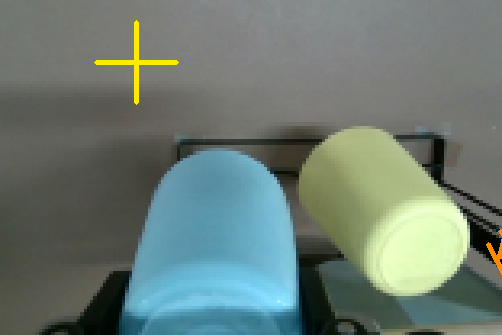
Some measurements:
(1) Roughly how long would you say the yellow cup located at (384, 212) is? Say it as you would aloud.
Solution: Eleven centimetres.
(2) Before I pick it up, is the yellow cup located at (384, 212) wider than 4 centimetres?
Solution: Yes.
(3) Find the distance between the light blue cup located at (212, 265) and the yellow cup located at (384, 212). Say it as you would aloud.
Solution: Twelve centimetres.
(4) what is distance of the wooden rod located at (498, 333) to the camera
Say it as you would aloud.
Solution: Twenty centimetres.
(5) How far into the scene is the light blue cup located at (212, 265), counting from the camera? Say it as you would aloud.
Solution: Twelve centimetres.
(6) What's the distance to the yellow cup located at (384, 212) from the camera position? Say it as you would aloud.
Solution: Twenty-one centimetres.
